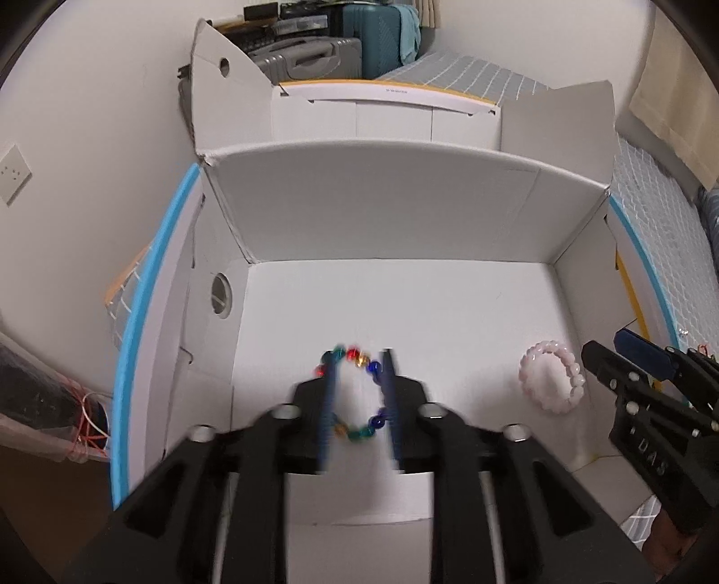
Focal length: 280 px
Please tell me whether the surface at column 372, row 372 or the surface at column 487, row 306 is farther from the camera. Answer in a sentence.
Between the surface at column 487, row 306 and the surface at column 372, row 372, the one that lies farther from the camera is the surface at column 487, row 306.
Find the distance between the surface at column 455, row 112 and the camera. Answer in a sentence.
The estimated depth of the surface at column 455, row 112 from the camera is 12.7 inches.
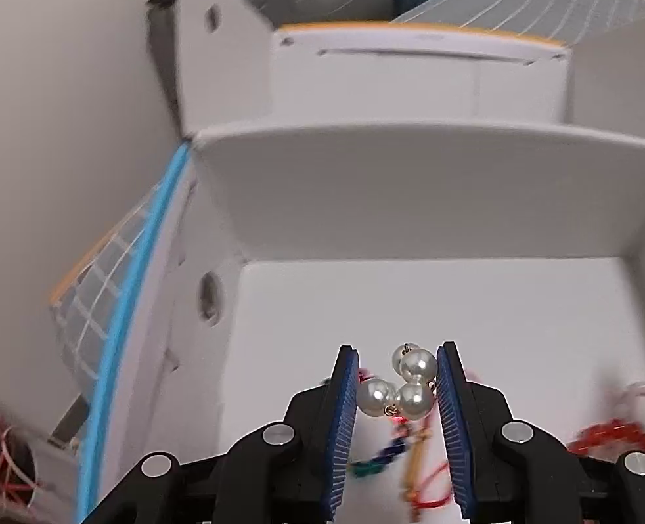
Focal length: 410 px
Please tell me whether the surface at column 288, row 174 or the surface at column 292, row 15 is farther from the camera. Answer in a sentence.
Between the surface at column 292, row 15 and the surface at column 288, row 174, the one that lies farther from the camera is the surface at column 292, row 15.
Find the distance between the surface at column 313, row 197 and the camera. Answer in a sentence.
The estimated depth of the surface at column 313, row 197 from the camera is 9.9 inches.
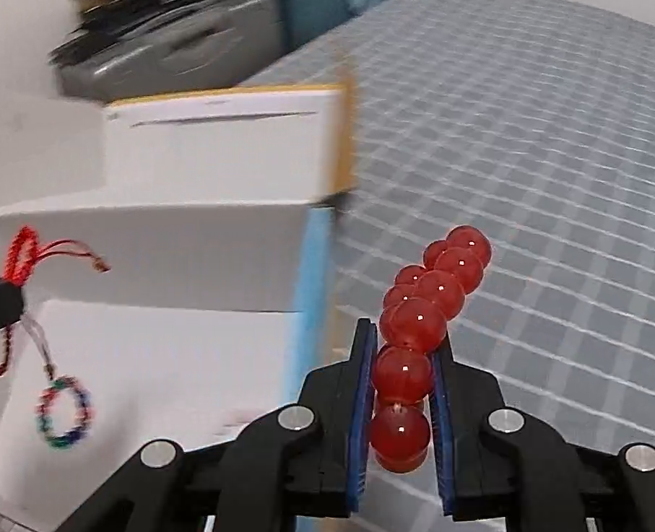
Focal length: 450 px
Please tell me whether the surface at column 365, row 416 or the surface at column 44, row 253 is farther from the camera. Answer in a sentence.
Between the surface at column 44, row 253 and the surface at column 365, row 416, the one that lies farther from the camera is the surface at column 44, row 253.
Find the distance between the surface at column 623, row 259 and the camera. Answer in a sentence.
The estimated depth of the surface at column 623, row 259 from the camera is 15.0 inches.
